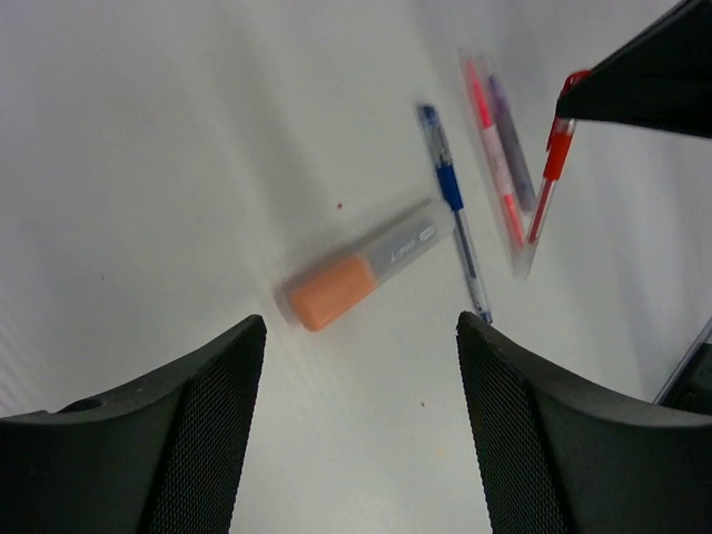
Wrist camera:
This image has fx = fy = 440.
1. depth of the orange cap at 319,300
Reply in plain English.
Close to 21.6 cm.
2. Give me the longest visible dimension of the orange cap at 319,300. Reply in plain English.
It measures roughly 4.6 cm.
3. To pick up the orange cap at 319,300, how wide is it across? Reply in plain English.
It measures about 2.3 cm.
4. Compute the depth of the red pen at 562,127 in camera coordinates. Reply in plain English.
It's 25.7 cm away.
